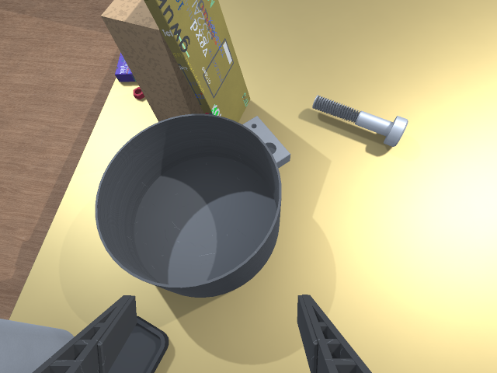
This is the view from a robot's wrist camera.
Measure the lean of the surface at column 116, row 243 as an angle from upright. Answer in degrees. 0 degrees
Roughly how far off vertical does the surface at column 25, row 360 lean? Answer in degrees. 5 degrees
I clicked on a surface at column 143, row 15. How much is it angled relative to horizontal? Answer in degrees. 0 degrees
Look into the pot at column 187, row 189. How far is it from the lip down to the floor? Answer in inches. 2.8 inches
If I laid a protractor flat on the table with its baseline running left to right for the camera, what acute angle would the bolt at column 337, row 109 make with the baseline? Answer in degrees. 29 degrees
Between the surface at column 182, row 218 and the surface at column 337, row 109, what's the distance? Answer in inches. 7.8 inches
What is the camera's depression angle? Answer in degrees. 65 degrees
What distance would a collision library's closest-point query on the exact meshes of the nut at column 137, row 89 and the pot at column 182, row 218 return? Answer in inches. 4.2 inches
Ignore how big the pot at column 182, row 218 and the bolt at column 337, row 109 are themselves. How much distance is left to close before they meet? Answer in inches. 3.7 inches
